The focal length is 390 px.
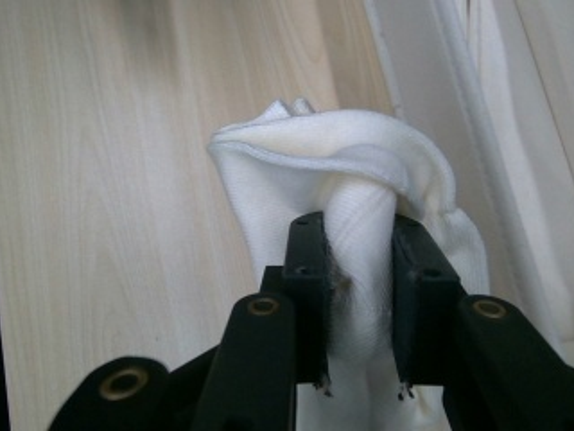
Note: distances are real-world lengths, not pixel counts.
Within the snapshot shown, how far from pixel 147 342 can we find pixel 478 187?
209 mm

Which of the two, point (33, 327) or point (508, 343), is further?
point (33, 327)

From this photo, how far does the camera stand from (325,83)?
0.884 ft

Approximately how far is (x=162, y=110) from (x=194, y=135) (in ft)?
0.098

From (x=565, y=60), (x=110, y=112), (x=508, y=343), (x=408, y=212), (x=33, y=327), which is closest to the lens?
(x=508, y=343)

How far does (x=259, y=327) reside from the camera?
2.50 inches

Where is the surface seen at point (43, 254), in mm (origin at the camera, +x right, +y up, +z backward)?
(-157, -25, -263)

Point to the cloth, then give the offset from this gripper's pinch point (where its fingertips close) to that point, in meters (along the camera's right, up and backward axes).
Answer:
[357,216], offset (-0.001, 0.006, 0.022)

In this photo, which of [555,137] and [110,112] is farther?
[110,112]

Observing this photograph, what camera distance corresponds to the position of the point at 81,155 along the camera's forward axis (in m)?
0.274

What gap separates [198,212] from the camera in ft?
0.853

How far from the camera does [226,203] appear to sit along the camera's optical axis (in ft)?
0.852

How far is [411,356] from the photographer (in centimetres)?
7.4

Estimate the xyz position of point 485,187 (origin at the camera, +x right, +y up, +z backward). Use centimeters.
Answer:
(8.2, 1.2, -15.6)

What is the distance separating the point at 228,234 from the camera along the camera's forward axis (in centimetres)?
25.6

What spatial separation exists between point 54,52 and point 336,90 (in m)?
0.203

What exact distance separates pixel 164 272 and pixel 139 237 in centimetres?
2.8

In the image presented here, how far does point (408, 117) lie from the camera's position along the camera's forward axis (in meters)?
0.243
